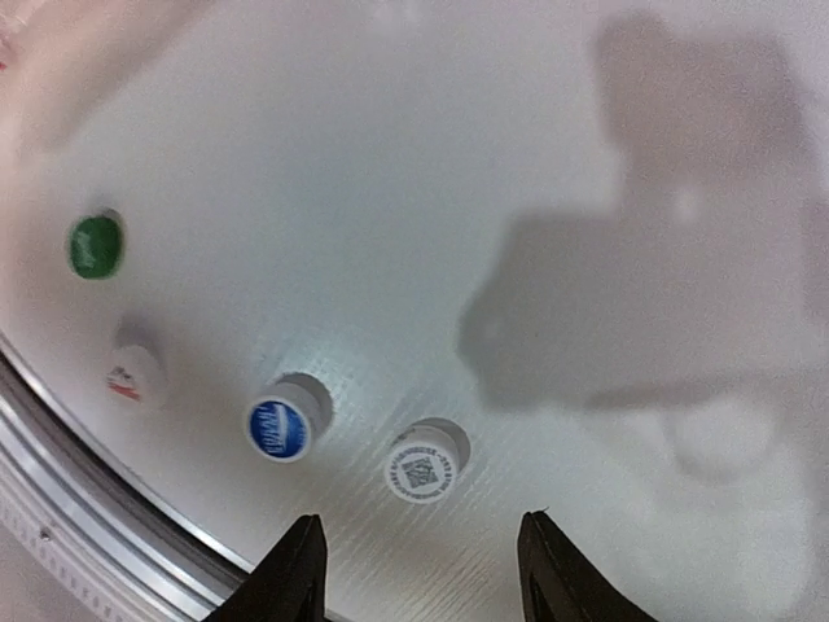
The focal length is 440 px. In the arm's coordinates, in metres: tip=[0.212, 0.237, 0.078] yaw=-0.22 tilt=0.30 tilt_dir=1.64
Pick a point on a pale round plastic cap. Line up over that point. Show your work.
Pale round plastic cap: pixel (426, 469)
Spot straight below the gripper: (437, 411)
Gap right in the image: about -0.003 m
Gap up in the image: about -0.022 m
Image right, in the arm's axes = (cos(yaw), sin(yaw)) = (cos(-0.22), sin(-0.22)) = (0.976, -0.218)
Image up, in the arm's axes = (-sin(yaw), cos(yaw)) = (0.218, 0.976)
Move = gap right * image right + gap up * image up = -0.003 * (0.976, -0.218) + (-0.022) * (0.218, 0.976) = (-0.008, -0.021) m
Goal = tip + move = (0.212, 0.237) + (-0.008, -0.021) = (0.204, 0.216) m
Distance to move = sqrt((-0.008)^2 + (-0.021)^2) = 0.022 m
Already lined up (within 0.02 m)? 0.022 >= 0.02, so no
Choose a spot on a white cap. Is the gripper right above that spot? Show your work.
White cap: pixel (136, 373)
Spot straight below the gripper: (437, 411)
Gap right in the image: about -0.132 m
Gap up in the image: about 0.014 m
Image right, in the arm's axes = (cos(yaw), sin(yaw)) = (cos(-0.22), sin(-0.22)) = (0.976, -0.218)
Image up, in the arm's axes = (-sin(yaw), cos(yaw)) = (0.218, 0.976)
Move = gap right * image right + gap up * image up = -0.132 * (0.976, -0.218) + 0.014 * (0.218, 0.976) = (-0.126, 0.042) m
Goal = tip + move = (0.212, 0.237) + (-0.126, 0.042) = (0.086, 0.279) m
Distance to move = sqrt((-0.126)^2 + 0.042^2) = 0.133 m
Lined up (within 0.02 m)? 0.133 >= 0.02, so no
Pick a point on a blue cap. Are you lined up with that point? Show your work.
Blue cap: pixel (281, 426)
Spot straight below the gripper: (437, 411)
Gap right in the image: about -0.059 m
Gap up in the image: about -0.002 m
Image right, in the arm's axes = (cos(yaw), sin(yaw)) = (cos(-0.22), sin(-0.22)) = (0.976, -0.218)
Image up, in the arm's axes = (-sin(yaw), cos(yaw)) = (0.218, 0.976)
Move = gap right * image right + gap up * image up = -0.059 * (0.976, -0.218) + (-0.002) * (0.218, 0.976) = (-0.058, 0.011) m
Goal = tip + move = (0.212, 0.237) + (-0.058, 0.011) = (0.154, 0.248) m
Distance to move = sqrt((-0.058)^2 + 0.011^2) = 0.059 m
Lined up (within 0.02 m)? 0.059 >= 0.02, so no
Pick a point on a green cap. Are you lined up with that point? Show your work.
Green cap: pixel (95, 248)
Spot straight below the gripper: (437, 411)
Gap right in the image: about -0.153 m
Gap up in the image: about 0.072 m
Image right, in the arm's axes = (cos(yaw), sin(yaw)) = (cos(-0.22), sin(-0.22)) = (0.976, -0.218)
Image up, in the arm's axes = (-sin(yaw), cos(yaw)) = (0.218, 0.976)
Move = gap right * image right + gap up * image up = -0.153 * (0.976, -0.218) + 0.072 * (0.218, 0.976) = (-0.134, 0.104) m
Goal = tip + move = (0.212, 0.237) + (-0.134, 0.104) = (0.078, 0.341) m
Distance to move = sqrt((-0.134)^2 + 0.104^2) = 0.170 m
Lined up (within 0.02 m)? 0.170 >= 0.02, so no
